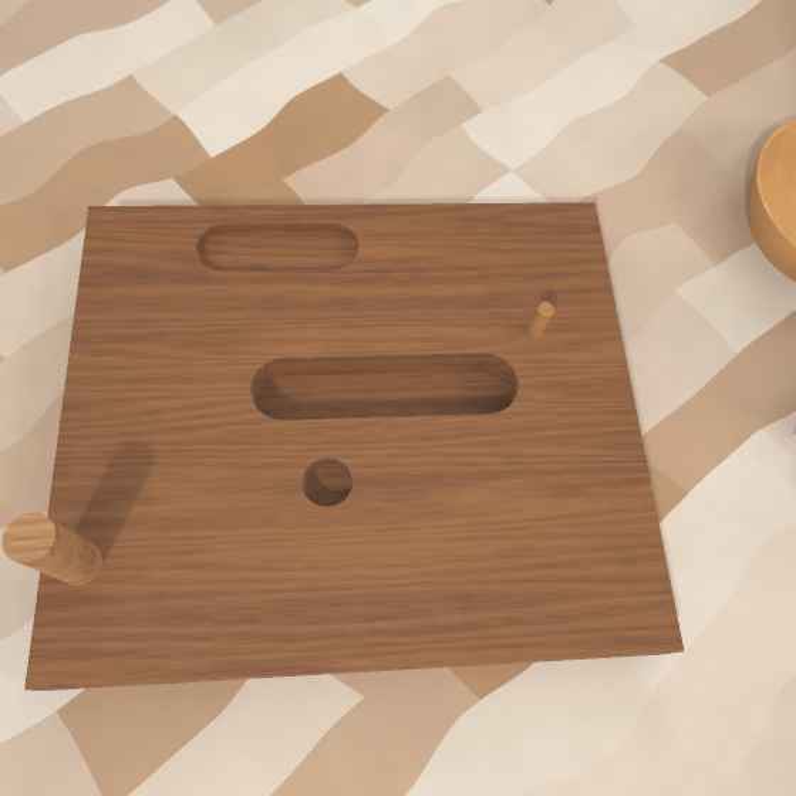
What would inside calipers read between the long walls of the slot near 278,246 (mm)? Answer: 23
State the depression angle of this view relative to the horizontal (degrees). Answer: 67
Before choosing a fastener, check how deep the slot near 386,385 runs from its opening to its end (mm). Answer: 17
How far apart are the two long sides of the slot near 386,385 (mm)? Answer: 26
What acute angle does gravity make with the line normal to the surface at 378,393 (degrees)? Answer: 0
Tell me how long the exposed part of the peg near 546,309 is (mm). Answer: 17
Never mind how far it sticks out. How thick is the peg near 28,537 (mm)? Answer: 15
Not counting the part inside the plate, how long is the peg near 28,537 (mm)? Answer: 42
